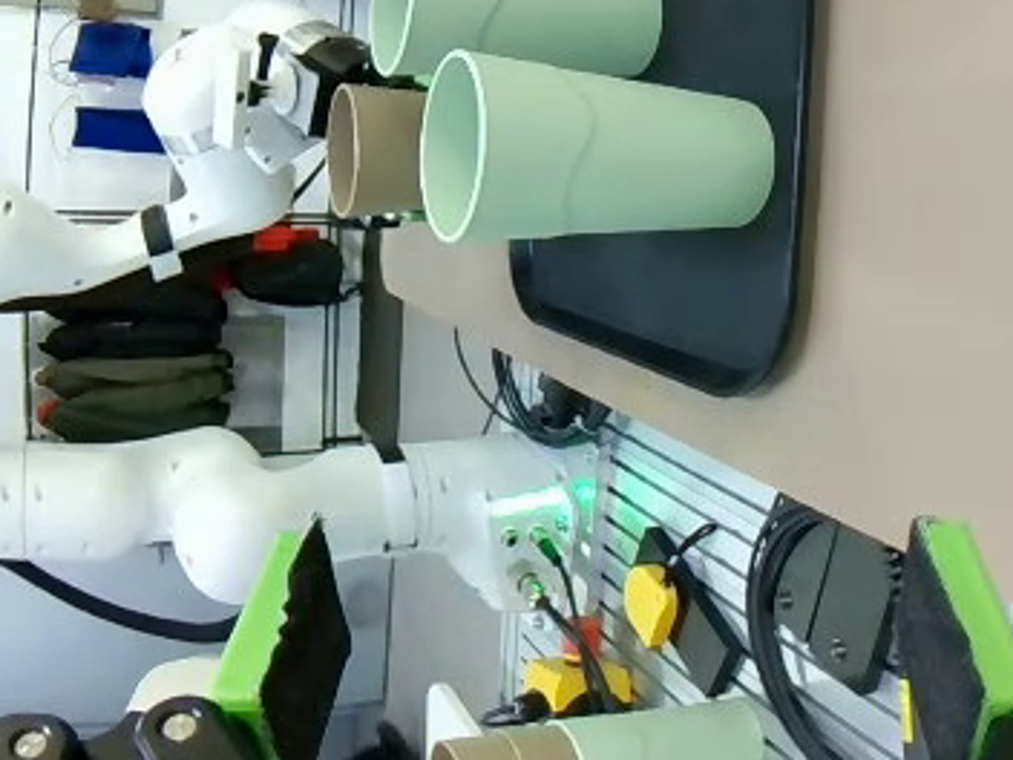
False or true: from the camera, it is false that the green cup seen at 536,148 is right of the cardboard tube seen at 375,125? False.
Setting something down next to the cardboard tube seen at 375,125 but not between the cardboard tube seen at 375,125 and the green cup seen at 536,148, which side of the cardboard tube seen at 375,125 should it go, right or left? Left.
